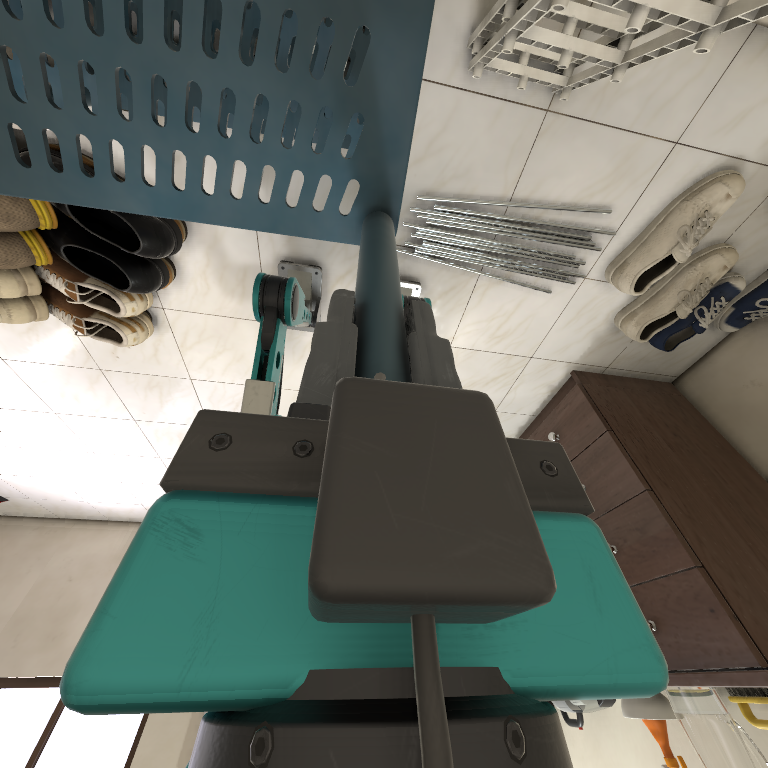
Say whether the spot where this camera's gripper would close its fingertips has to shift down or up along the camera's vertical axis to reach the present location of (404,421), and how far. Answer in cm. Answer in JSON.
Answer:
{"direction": "down", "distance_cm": 4.0}

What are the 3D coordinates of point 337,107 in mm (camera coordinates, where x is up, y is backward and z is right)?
(183, -199, -31)

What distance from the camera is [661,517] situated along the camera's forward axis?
2.415ft

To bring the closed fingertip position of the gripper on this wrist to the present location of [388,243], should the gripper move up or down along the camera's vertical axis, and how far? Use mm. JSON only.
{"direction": "up", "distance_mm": 60}

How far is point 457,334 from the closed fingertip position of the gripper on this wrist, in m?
0.876

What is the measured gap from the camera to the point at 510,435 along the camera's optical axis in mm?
1395

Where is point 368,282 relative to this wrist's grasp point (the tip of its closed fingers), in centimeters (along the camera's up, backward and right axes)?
(2.1, -0.5, -0.6)

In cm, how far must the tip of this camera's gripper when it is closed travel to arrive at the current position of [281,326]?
32.7

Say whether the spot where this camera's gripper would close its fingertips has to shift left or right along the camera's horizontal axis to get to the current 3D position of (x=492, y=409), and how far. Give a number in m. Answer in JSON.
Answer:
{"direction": "right", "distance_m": 0.023}

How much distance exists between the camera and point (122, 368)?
1.072 m

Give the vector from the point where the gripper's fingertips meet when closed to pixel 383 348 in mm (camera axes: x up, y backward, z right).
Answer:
(-19, 35, 2)

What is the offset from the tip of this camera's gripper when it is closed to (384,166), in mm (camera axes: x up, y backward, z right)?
(127, -68, 3)

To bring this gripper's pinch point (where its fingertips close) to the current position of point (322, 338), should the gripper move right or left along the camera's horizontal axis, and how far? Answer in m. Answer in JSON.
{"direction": "left", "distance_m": 0.020}

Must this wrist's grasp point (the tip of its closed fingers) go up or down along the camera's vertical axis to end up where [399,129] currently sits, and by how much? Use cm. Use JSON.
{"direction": "up", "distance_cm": 14.2}

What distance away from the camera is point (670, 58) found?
1.815ft

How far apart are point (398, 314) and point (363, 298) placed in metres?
0.021

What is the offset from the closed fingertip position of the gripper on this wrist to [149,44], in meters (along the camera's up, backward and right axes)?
(0.168, -0.024, -0.136)

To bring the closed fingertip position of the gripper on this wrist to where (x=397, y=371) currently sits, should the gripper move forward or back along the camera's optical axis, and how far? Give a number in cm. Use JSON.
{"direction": "back", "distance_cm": 4.2}

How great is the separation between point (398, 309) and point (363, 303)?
0.017 meters

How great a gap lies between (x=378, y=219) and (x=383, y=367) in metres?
0.167
